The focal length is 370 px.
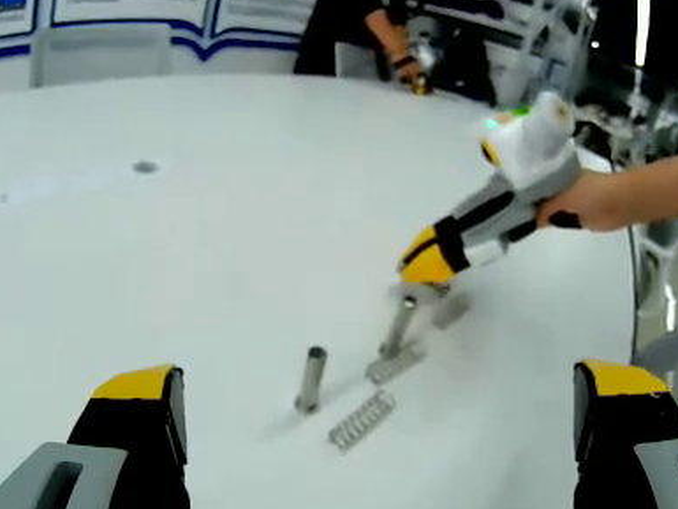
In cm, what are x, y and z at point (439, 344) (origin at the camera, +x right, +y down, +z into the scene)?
(8.5, 8.0, 31.2)

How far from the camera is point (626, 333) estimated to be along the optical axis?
13.72 inches

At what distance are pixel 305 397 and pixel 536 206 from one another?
227 millimetres

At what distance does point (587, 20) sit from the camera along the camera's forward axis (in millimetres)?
2336

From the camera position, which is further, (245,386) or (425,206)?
(425,206)

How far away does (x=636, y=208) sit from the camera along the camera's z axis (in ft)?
0.772

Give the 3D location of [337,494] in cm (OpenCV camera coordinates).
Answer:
(-0.5, 14.6, 19.3)

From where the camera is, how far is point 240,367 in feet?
0.846

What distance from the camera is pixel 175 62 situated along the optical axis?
6.154 feet

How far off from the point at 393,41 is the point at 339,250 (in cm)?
124.2

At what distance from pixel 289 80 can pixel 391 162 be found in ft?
2.252

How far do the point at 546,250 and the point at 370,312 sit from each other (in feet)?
1.051

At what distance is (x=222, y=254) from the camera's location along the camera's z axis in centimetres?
35.4

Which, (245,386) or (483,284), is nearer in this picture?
(245,386)

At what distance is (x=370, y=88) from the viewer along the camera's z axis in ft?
4.244

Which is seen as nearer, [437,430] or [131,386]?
[131,386]

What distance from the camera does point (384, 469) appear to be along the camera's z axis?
0.693 feet

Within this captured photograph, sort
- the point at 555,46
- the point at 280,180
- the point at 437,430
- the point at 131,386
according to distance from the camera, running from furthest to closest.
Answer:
the point at 555,46, the point at 280,180, the point at 437,430, the point at 131,386

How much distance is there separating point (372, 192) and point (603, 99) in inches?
180.19

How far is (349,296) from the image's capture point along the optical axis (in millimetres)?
345

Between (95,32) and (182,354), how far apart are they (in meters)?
0.953

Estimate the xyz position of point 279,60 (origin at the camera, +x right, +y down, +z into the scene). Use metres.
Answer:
(-0.451, -1.349, 2.366)

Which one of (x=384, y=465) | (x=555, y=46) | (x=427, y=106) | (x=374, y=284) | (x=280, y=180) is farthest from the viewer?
(x=555, y=46)
